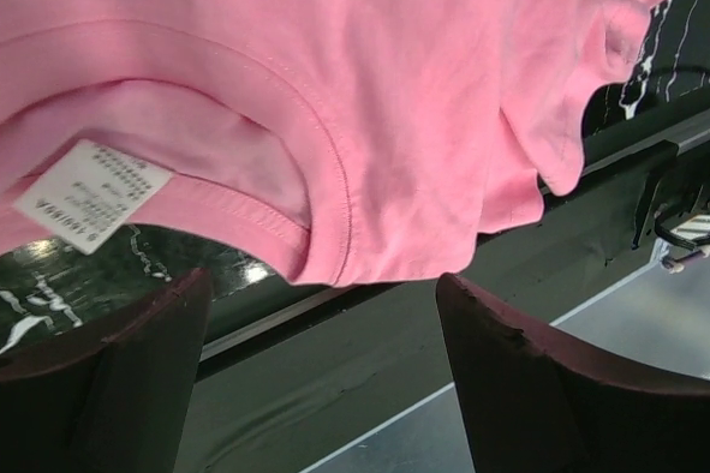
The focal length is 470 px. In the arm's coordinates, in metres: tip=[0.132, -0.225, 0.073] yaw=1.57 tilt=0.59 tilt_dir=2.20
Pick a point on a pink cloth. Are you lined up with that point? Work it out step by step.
Pink cloth: at (358, 100)
Where the gripper would land: (253, 202)
Offset right in the image ≈ 0.044 m
Offset up in the image ≈ 0.041 m
Image right, in the arm's axes = (cos(yaw), sin(yaw)) = (cos(1.57), sin(1.57)) = (0.001, 1.000)
Image up, in the arm's axes = (-sin(yaw), cos(yaw)) = (-1.000, 0.001)
Move = offset right × image right + offset up × image up = 0.044 × (0.001, 1.000) + 0.041 × (-1.000, 0.001) = (-0.041, 0.044) m
New position = tip + move = (0.132, -0.225) + (-0.041, 0.044) = (0.091, -0.181) m
Distance to move = √((-0.041)² + 0.044²) = 0.060 m
Lined up (within 0.02 m)? 0.060 ≥ 0.02, so no
